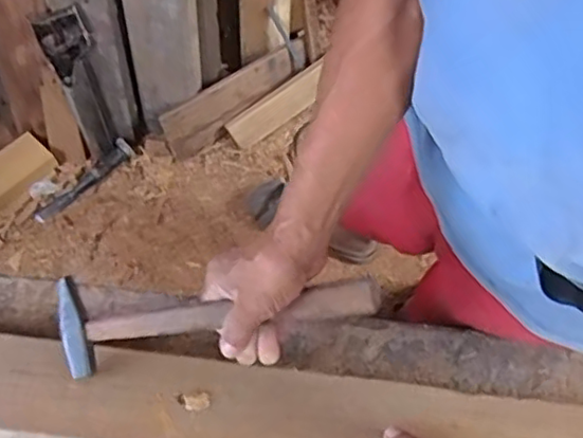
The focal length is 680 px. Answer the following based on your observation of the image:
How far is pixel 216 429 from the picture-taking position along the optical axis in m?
0.568

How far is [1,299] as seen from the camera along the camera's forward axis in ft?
2.377

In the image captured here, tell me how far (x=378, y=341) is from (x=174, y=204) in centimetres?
75.3

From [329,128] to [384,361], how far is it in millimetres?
298

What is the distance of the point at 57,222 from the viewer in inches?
51.94

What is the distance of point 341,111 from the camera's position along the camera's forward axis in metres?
0.504

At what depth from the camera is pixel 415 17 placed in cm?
48.1

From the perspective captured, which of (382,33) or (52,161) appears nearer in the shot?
(382,33)

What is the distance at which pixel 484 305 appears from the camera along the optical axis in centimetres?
69.4

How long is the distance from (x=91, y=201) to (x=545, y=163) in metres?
1.098

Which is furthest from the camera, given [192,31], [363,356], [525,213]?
[192,31]

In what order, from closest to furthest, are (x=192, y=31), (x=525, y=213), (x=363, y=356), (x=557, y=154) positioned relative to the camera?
(x=557, y=154) → (x=525, y=213) → (x=363, y=356) → (x=192, y=31)

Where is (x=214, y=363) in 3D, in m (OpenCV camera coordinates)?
(-0.073, 0.136, 0.636)

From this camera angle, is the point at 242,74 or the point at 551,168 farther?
the point at 242,74

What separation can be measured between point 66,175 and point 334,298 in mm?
927

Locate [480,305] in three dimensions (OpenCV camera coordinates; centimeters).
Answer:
(19.4, 8.9, 69.7)

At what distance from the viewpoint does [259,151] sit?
1402mm

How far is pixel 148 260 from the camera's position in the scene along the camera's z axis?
1317 mm

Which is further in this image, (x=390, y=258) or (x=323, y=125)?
(x=390, y=258)

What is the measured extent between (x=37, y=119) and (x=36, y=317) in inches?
28.37

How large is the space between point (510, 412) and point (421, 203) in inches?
9.32

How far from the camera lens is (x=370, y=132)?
51.5 centimetres

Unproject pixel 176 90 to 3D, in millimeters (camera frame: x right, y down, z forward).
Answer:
(-230, -256, 1360)
